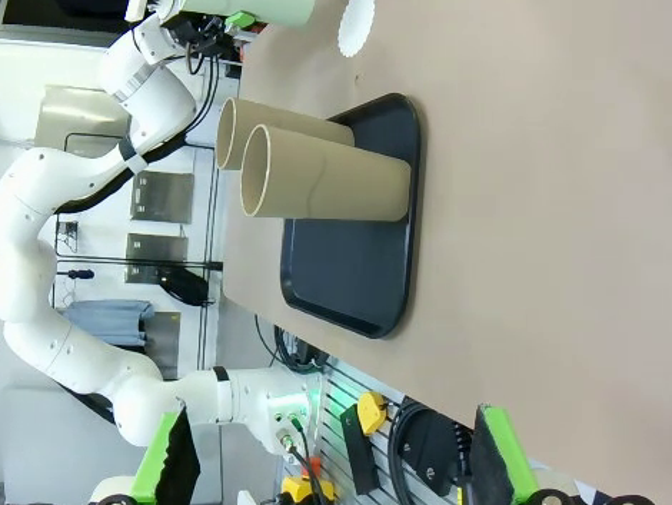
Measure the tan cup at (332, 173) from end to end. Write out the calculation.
Real size: about 16.6 cm
Opposite edges: (242, 170), (409, 177)
Apparent size = sqrt((409 - 242)^2 + (177 - 170)^2) = 167 px
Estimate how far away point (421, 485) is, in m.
0.699
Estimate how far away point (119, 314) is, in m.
4.027
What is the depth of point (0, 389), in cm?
377.8
